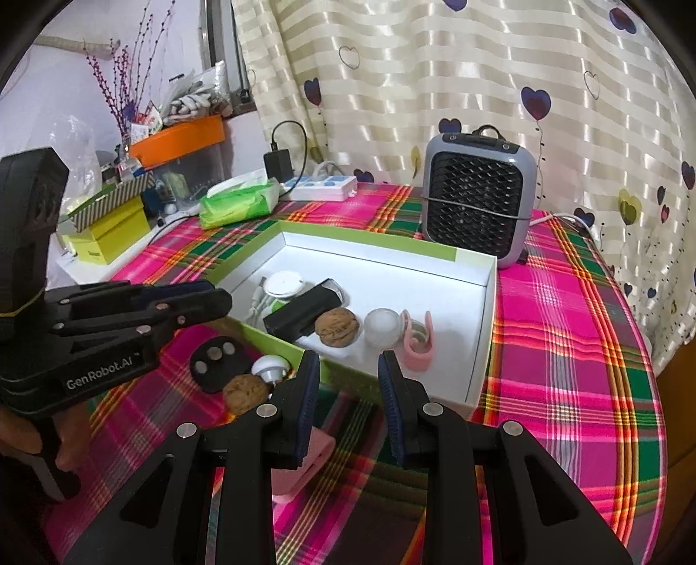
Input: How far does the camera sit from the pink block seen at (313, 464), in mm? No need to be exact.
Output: 119
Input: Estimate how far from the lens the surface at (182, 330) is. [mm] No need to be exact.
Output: 225
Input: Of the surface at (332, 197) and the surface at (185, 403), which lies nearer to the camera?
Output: surface at (185, 403)
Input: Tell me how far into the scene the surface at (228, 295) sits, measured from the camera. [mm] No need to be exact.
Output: 154
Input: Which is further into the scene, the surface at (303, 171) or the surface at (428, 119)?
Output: surface at (303, 171)
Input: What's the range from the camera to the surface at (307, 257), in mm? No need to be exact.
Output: 299
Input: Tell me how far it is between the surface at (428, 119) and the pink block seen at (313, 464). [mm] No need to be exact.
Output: 500
